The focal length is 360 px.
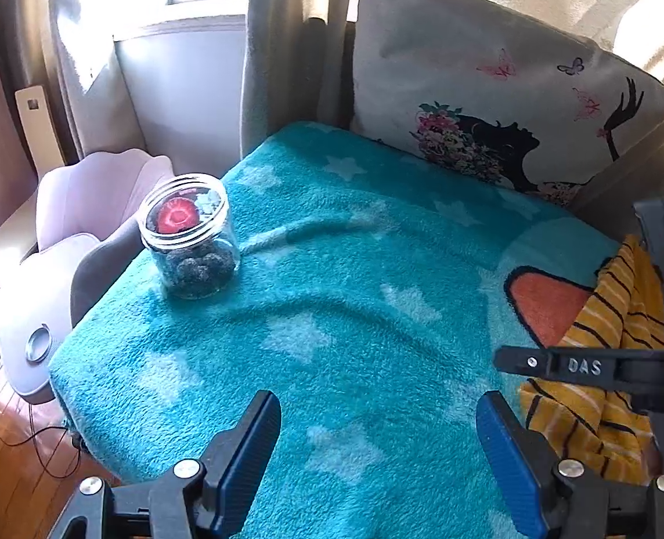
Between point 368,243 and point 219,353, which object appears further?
point 368,243

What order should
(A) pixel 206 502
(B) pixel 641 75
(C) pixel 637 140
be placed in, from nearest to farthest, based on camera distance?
(A) pixel 206 502
(B) pixel 641 75
(C) pixel 637 140

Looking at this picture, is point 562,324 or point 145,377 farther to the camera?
point 562,324

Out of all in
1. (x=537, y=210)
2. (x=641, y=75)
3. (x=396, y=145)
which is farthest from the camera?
(x=396, y=145)

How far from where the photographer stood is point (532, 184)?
40.2cm

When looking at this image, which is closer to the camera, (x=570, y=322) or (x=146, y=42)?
(x=570, y=322)

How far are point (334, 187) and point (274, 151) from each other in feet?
0.379

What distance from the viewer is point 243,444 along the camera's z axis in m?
0.089

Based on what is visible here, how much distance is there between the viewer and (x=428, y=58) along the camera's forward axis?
1.059ft

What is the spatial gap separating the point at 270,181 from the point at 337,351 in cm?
22.8

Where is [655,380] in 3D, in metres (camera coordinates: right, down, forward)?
(0.132, 0.043, 0.097)

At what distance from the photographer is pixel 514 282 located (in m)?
0.339

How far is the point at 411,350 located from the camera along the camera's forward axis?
287 millimetres

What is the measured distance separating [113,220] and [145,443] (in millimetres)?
778

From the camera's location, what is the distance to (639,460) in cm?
19.1

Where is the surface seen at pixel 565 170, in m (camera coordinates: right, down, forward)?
(0.279, -0.129, 0.359)

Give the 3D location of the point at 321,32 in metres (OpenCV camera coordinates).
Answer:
(-0.028, -0.361, 0.457)

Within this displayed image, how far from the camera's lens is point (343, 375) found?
27.4 cm

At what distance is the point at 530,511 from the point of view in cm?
5.6

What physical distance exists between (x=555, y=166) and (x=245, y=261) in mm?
368

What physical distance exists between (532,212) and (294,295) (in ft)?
1.078

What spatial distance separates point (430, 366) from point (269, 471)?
0.153 meters

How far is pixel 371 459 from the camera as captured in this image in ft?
0.758
